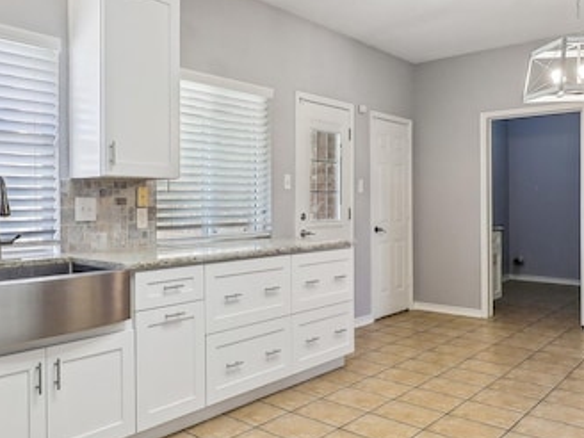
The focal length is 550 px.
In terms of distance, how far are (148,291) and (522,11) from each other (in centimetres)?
388

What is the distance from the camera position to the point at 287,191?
14.5ft

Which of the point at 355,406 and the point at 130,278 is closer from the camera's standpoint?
the point at 130,278

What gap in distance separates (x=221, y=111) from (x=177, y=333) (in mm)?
1794

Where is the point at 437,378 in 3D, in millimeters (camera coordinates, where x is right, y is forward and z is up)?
(937, 3892, -1069)

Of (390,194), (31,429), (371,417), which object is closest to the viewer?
(31,429)

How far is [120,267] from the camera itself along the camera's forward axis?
2.37 metres

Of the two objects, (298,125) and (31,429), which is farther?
(298,125)

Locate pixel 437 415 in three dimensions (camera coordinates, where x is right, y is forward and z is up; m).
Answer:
(0.77, 3.21, -1.09)

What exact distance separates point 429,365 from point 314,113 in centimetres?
217

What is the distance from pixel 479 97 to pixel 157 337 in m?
4.52

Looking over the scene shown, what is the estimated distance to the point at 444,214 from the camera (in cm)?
614

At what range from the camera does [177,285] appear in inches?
104

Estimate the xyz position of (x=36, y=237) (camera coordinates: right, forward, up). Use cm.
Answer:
(-135, 272, -10)

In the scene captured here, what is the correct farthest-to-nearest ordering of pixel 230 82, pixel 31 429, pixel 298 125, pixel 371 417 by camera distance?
pixel 298 125
pixel 230 82
pixel 371 417
pixel 31 429

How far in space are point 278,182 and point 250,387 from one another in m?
1.74

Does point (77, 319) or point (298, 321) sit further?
point (298, 321)

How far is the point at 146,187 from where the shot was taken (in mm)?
3254

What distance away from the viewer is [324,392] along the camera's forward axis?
349 cm

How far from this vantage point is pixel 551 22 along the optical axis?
5.10m

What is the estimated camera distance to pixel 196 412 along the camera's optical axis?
2.84 meters

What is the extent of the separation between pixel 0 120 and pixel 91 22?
69 cm

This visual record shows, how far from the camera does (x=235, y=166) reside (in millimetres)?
4008
